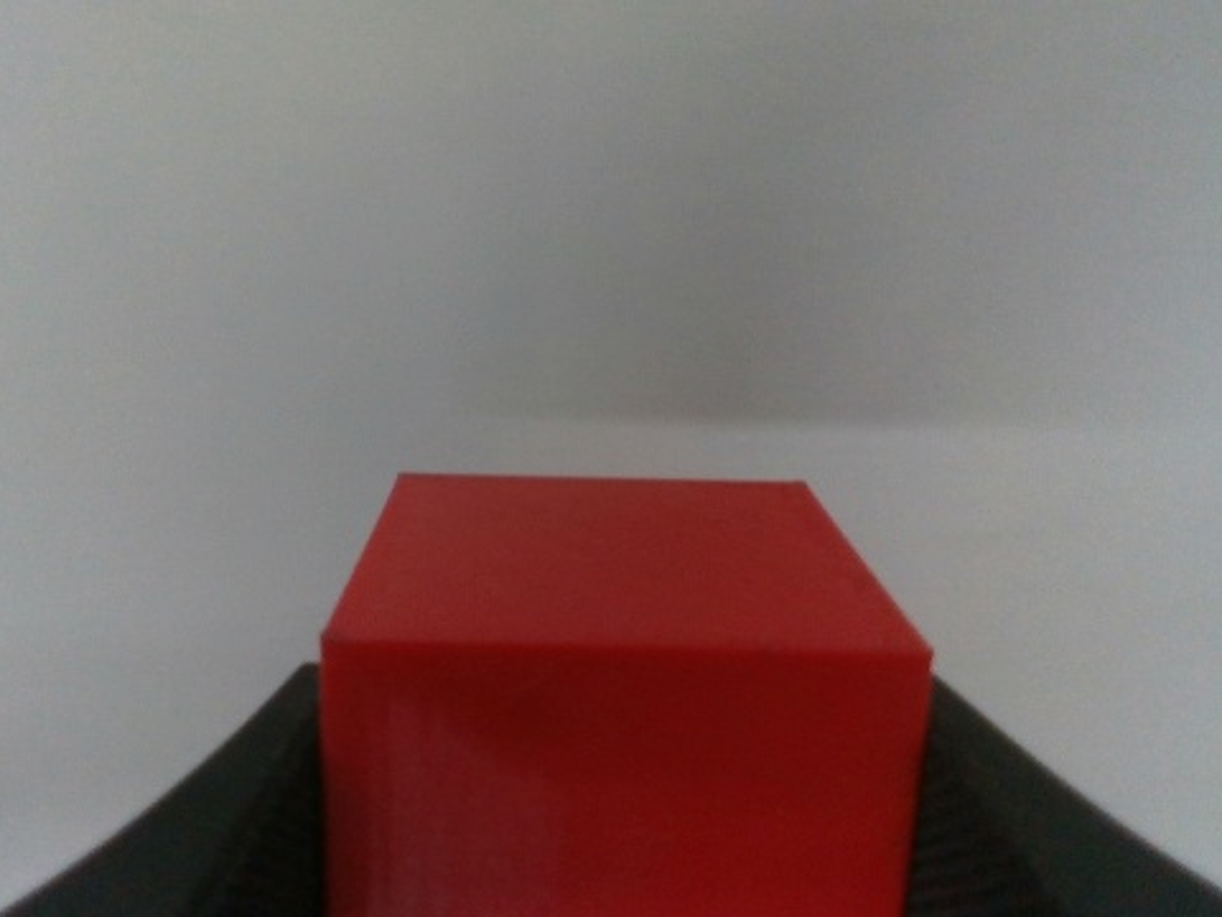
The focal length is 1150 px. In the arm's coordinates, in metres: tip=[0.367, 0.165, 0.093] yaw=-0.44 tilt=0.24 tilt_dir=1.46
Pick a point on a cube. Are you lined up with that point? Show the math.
Cube: at (622, 689)
Spot straight below the gripper: (604, 763)
Gap right in the image ~ 0.002 m
Gap up in the image ~ 0.013 m
Image right, in the arm's axes = (cos(yaw), sin(yaw)) = (cos(-0.44), sin(-0.44)) = (0.905, -0.426)
Image up, in the arm's axes = (-sin(yaw), cos(yaw)) = (0.426, 0.905)
Move = gap right * image right + gap up * image up = 0.002 * (0.905, -0.426) + 0.013 * (0.426, 0.905) = (0.007, 0.011) m
New position = tip + move = (0.367, 0.165) + (0.007, 0.011) = (0.374, 0.176) m
Distance to move = sqrt(0.007**2 + 0.011**2) = 0.013 m
Lined up (within 0.02 m)? 0.013 < 0.02, so yes
